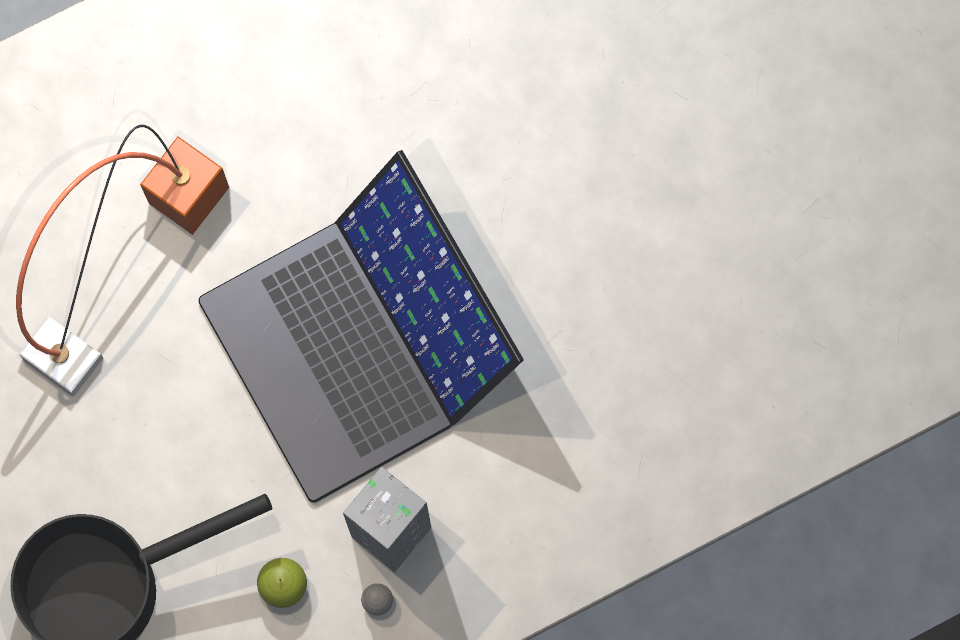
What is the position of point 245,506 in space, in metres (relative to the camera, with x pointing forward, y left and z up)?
(3.724, 0.286, -0.227)

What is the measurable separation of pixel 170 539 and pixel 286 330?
0.322 meters

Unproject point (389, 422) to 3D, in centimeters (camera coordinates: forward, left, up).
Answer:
(385.3, 11.4, -12.9)

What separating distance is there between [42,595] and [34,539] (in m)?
0.097

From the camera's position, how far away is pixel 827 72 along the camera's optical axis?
3.960m

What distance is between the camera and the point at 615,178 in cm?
393.3

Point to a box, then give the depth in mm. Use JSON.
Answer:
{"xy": [388, 519], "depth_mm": 3641}

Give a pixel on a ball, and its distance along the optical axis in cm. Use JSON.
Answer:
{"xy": [377, 599], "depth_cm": 377.7}

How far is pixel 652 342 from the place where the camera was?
3884mm

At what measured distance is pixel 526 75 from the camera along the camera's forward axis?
3.965 metres

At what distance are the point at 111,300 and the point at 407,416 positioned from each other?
410 millimetres

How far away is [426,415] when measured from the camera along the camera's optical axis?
3.854m

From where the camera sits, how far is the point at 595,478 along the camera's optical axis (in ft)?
12.620

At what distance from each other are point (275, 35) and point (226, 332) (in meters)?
0.403

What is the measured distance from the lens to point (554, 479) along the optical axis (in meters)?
3.847

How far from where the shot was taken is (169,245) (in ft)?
12.865
